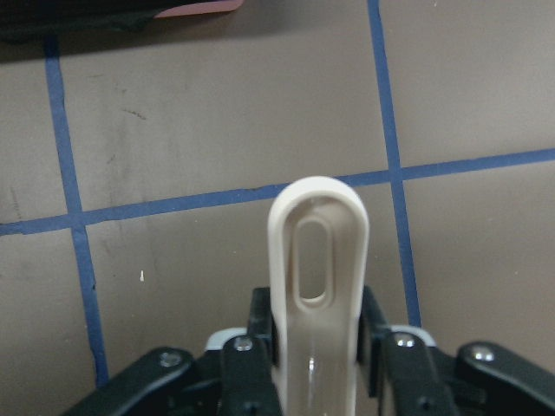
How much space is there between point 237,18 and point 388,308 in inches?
9.75

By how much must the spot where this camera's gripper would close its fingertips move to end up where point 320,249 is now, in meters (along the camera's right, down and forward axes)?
(0.016, -0.007, 0.149)

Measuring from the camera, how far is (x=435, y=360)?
0.347 feet

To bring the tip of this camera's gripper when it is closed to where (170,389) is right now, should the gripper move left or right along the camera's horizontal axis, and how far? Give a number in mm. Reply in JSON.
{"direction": "left", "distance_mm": 39}

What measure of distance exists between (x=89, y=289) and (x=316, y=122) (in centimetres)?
20.6

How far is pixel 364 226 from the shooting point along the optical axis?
13.4cm

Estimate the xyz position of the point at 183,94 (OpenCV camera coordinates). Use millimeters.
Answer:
(-74, -82, 297)

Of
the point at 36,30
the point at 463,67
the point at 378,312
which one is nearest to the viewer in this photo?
the point at 378,312

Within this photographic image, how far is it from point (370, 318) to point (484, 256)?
0.768ft

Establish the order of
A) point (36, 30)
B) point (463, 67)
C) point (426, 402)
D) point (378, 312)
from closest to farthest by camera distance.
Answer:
point (426, 402) < point (378, 312) < point (36, 30) < point (463, 67)

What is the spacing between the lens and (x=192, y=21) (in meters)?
0.297

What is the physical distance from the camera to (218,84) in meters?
0.299

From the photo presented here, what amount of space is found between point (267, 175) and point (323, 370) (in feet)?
0.561

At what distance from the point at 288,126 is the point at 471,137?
0.146 meters

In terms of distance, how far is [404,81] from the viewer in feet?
1.031

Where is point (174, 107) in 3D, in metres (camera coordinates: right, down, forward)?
(-0.080, -0.073, 0.296)

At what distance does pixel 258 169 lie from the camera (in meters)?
0.303

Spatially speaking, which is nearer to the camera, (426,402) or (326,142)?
(426,402)

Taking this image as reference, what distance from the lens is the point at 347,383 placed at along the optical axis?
0.156 meters

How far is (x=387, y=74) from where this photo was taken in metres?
0.313

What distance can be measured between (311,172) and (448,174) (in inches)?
4.29

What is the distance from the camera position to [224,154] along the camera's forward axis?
11.82 inches

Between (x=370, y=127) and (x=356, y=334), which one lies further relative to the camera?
(x=370, y=127)

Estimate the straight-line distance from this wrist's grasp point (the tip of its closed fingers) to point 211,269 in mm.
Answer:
156

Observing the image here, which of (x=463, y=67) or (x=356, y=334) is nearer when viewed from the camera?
(x=356, y=334)

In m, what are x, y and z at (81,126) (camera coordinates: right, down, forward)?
(-0.145, -0.057, 0.289)

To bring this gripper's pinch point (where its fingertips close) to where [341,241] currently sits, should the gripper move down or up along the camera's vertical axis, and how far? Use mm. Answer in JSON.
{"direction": "up", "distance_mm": 27}
